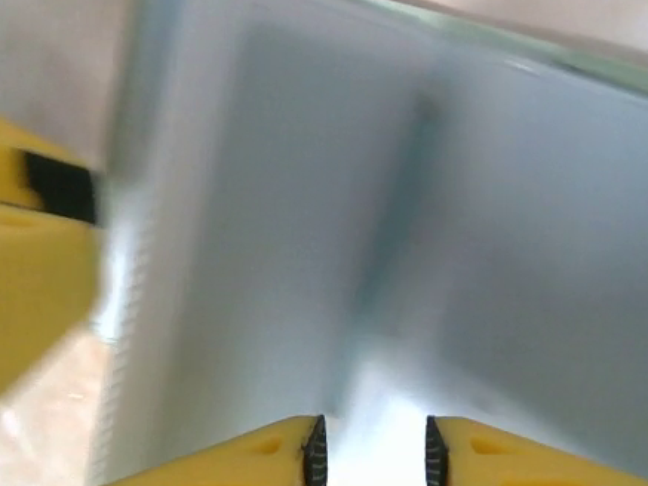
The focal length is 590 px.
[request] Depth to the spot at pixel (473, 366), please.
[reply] 0.107 m
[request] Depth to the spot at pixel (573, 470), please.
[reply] 0.070 m
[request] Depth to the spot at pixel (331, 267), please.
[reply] 0.119 m
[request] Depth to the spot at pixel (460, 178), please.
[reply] 0.103 m
